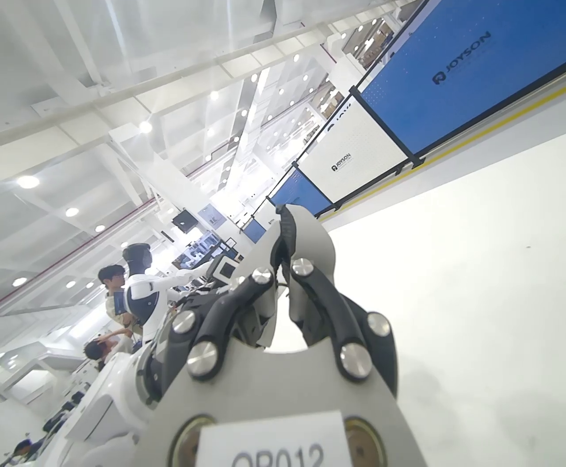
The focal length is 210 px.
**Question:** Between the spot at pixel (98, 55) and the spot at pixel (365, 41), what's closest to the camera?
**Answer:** spot at pixel (98, 55)

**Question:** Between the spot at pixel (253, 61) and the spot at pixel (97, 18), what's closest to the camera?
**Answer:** spot at pixel (97, 18)

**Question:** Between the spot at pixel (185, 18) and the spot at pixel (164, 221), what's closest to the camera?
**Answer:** spot at pixel (185, 18)

